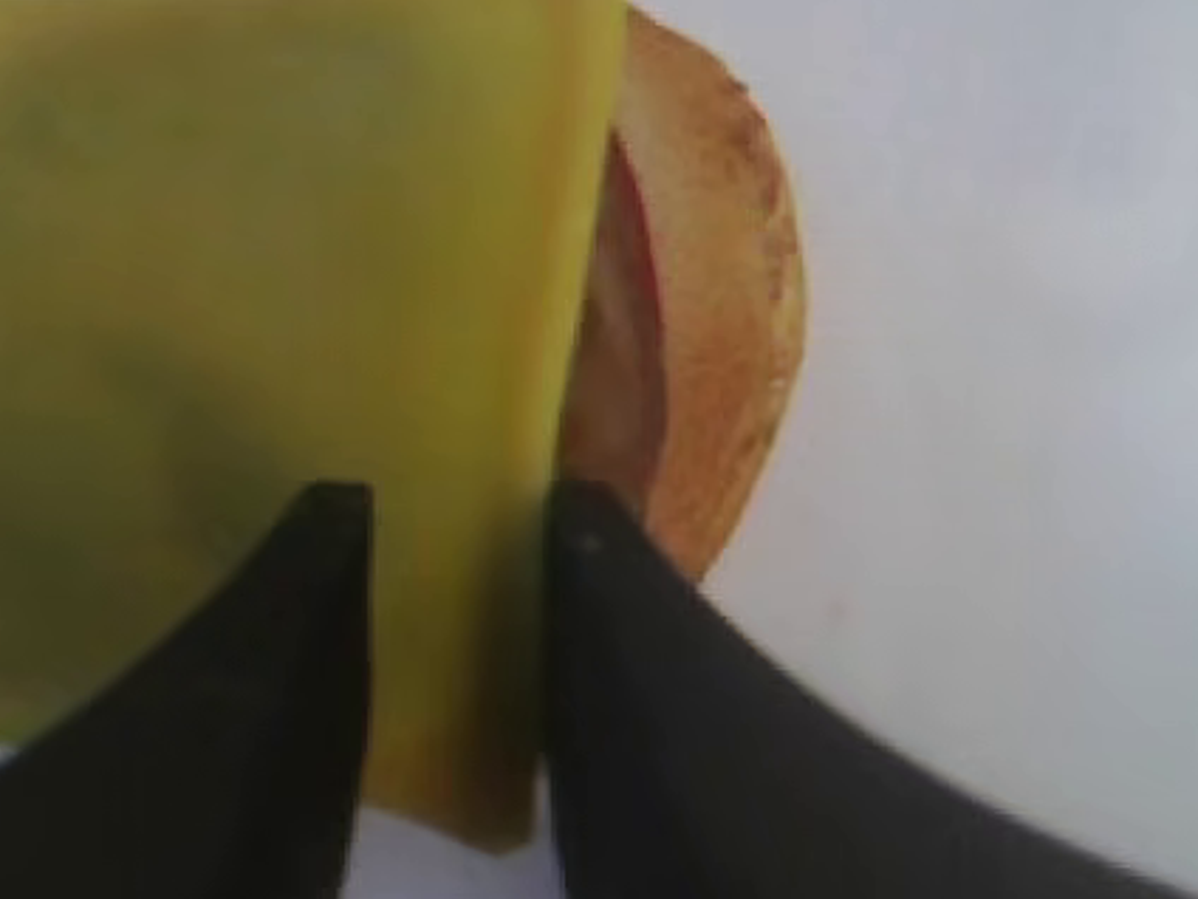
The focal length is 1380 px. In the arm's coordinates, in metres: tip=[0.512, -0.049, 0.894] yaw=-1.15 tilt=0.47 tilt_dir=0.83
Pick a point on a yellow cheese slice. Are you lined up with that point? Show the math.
Yellow cheese slice: pixel (199, 244)
Where the gripper would land: (459, 582)
Gap right in the image ≈ -0.026 m
Gap up in the image ≈ 0.030 m
Image right, in the arm's axes = (cos(yaw), sin(yaw)) = (cos(-1.15), sin(-1.15)) = (0.408, -0.913)
Image up, in the arm's axes = (-sin(yaw), cos(yaw)) = (0.913, 0.408)
Move = gap right * image right + gap up * image up = -0.026 * (0.408, -0.913) + 0.030 * (0.913, 0.408) = (0.017, 0.036) m
Target = tip + move = (0.512, -0.049) + (0.017, 0.036) = (0.529, -0.013) m
Length of the move = sqrt(0.017^2 + 0.036^2) = 0.040 m
Lined up (within 0.02 m)? 0.040 >= 0.02, so no
